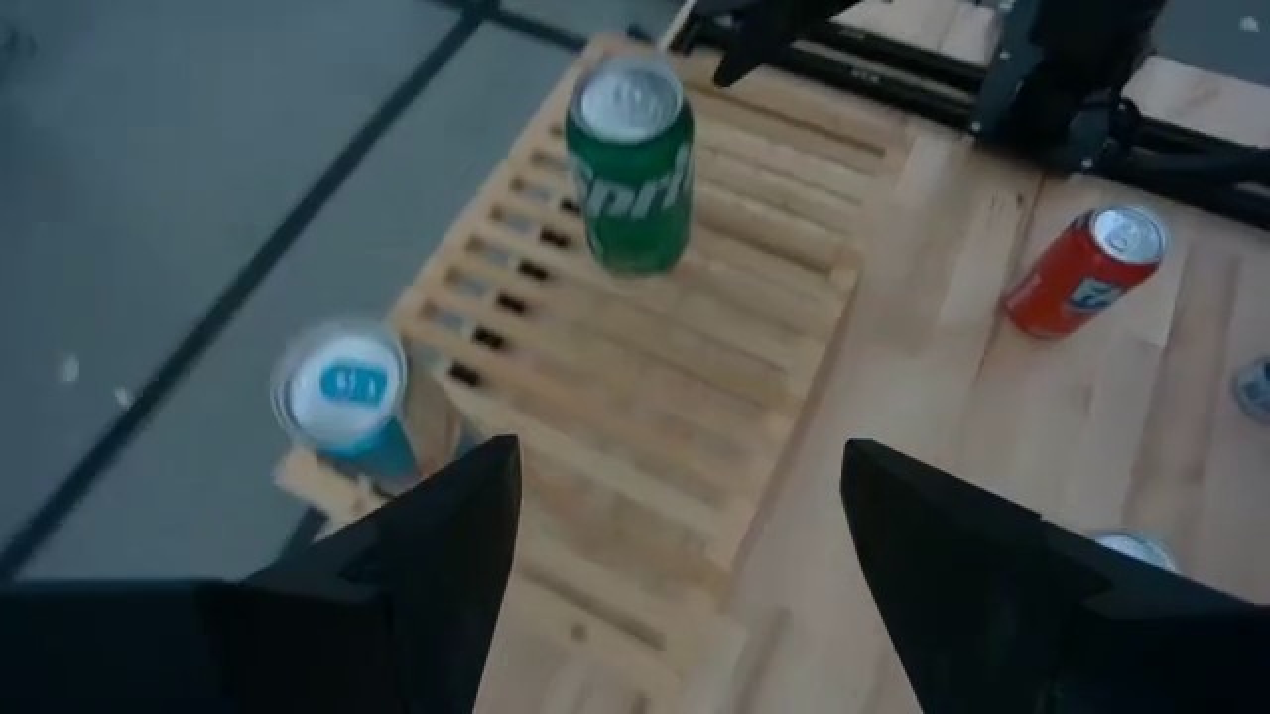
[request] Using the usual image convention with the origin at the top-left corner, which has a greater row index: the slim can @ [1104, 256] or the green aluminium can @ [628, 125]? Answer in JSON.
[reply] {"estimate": "the slim can"}
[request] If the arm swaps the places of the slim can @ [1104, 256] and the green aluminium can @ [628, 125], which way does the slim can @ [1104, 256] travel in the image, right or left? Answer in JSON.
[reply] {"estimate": "left"}
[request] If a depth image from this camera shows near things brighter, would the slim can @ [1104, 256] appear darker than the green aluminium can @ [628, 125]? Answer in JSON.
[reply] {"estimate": "yes"}
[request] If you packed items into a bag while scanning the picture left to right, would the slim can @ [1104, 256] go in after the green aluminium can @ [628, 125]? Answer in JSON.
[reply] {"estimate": "yes"}
